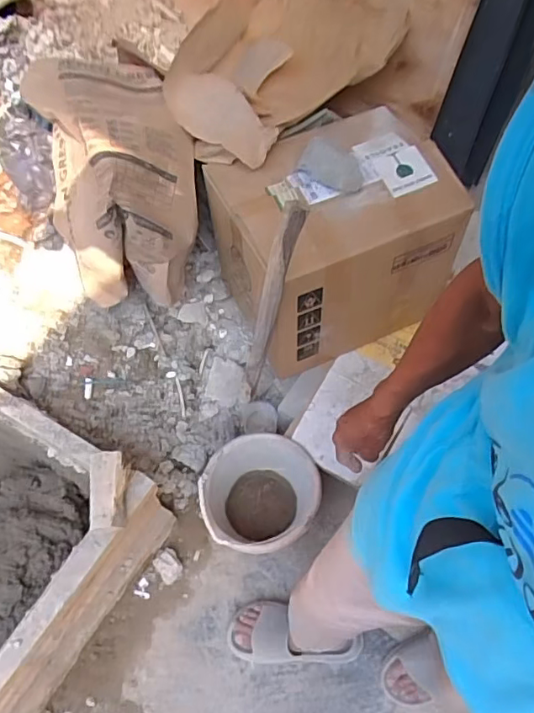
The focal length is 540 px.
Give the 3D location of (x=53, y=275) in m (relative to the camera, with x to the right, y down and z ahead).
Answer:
(-0.483, -0.182, 1.247)

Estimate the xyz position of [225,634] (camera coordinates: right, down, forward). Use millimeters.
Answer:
(-87, 592, 1128)

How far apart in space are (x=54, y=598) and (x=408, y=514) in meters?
0.682

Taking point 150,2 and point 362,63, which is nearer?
point 362,63

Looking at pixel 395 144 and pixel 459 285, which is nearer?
pixel 459 285

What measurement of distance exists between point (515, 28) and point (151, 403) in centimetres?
116.9

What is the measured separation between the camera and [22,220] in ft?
4.054

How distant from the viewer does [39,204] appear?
4.027 ft

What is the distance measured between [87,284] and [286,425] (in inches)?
21.22

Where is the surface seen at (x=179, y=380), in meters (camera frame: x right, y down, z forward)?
(-0.216, 0.059, 1.339)

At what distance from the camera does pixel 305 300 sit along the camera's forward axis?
41.26 inches

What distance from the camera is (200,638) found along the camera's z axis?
3.706 feet

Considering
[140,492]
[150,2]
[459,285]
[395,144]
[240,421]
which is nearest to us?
[459,285]

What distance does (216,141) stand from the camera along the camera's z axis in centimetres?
112.0

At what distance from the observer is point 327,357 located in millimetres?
1274

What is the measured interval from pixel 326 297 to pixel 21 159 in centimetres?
74.0

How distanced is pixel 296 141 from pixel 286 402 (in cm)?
56.6

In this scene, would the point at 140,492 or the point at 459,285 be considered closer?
the point at 459,285

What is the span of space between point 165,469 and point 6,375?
401mm

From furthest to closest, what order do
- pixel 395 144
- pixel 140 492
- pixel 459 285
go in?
1. pixel 395 144
2. pixel 140 492
3. pixel 459 285

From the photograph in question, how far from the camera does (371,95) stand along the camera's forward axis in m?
1.219

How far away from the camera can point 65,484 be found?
1169mm

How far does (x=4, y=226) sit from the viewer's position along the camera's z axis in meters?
1.228
